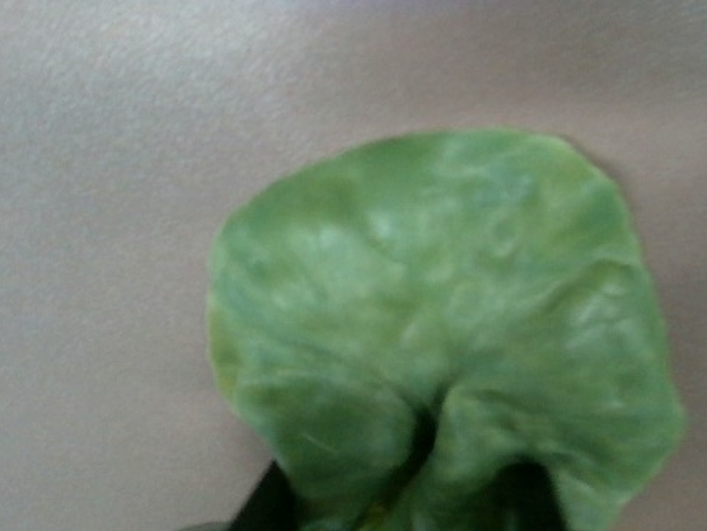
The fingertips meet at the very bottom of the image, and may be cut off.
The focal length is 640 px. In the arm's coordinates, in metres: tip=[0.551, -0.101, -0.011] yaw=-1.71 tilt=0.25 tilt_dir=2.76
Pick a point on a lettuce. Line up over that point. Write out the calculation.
Lettuce: pixel (432, 305)
Going straight down, the gripper lands at: (406, 512)
Offset right in the image ≈ 0.010 m
Offset up in the image ≈ 0.065 m
Image right, in the arm's axes = (cos(yaw), sin(yaw)) = (cos(-1.71), sin(-1.71)) = (-0.139, -0.990)
Image up, in the arm's axes = (-sin(yaw), cos(yaw)) = (0.990, -0.139)
Move = offset right × image right + offset up × image up = 0.010 × (-0.139, -0.990) + 0.065 × (0.990, -0.139) = (0.063, -0.019) m
Goal = tip + move = (0.551, -0.101) + (0.063, -0.019) = (0.614, -0.120) m
Length of the move = √(0.063² + (-0.019)²) = 0.066 m
Already lined up (within 0.02 m)? 0.066 ≥ 0.02, so no
